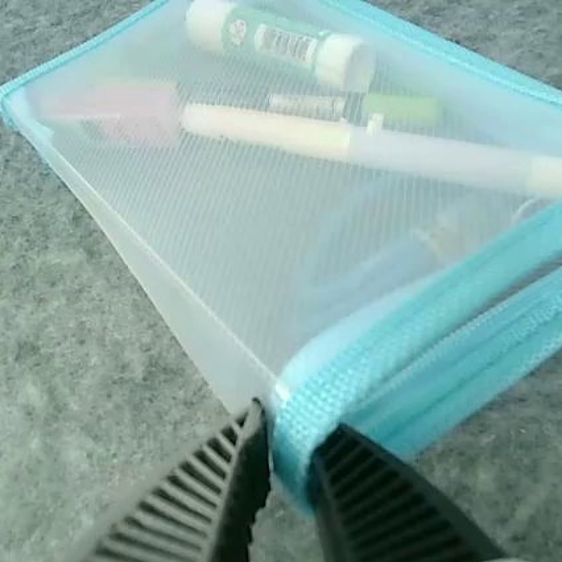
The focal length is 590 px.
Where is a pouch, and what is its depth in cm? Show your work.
Location: (370, 220)
Endpoints: (159, 312), (486, 61)
Size in pixels = sqrt((486 - 159)^2 + (312 - 61)^2) = 412 px
Real size ≈ 13.0 cm
Depth = focal length * real size / size in pixels = 590 * 13.0 / 412 = 18.6 cm
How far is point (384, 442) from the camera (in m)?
0.135
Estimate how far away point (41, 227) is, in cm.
21.2
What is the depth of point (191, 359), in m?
0.179
